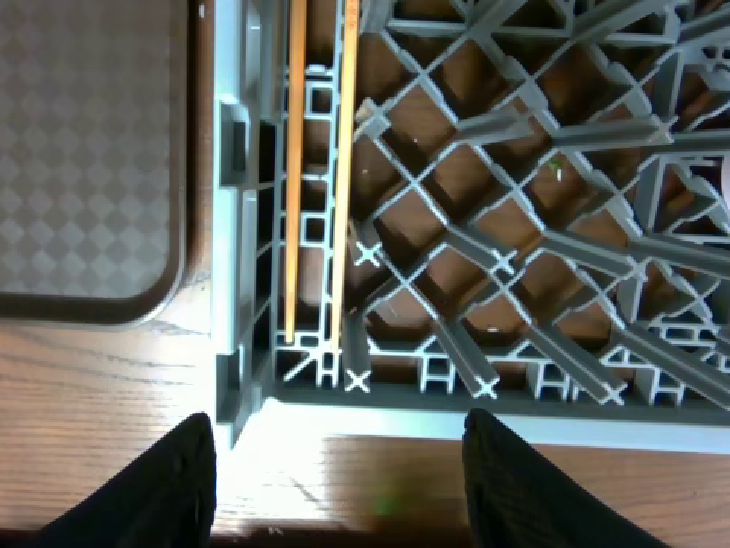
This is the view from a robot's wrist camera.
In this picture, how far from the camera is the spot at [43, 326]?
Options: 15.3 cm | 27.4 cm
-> 27.4 cm
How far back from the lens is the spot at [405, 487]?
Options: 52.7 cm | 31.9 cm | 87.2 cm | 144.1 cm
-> 31.9 cm
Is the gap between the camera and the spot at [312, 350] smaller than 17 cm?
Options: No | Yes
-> No
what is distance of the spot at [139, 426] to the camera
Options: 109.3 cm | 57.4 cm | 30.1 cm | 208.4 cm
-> 30.1 cm
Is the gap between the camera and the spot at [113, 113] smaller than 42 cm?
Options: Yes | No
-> Yes
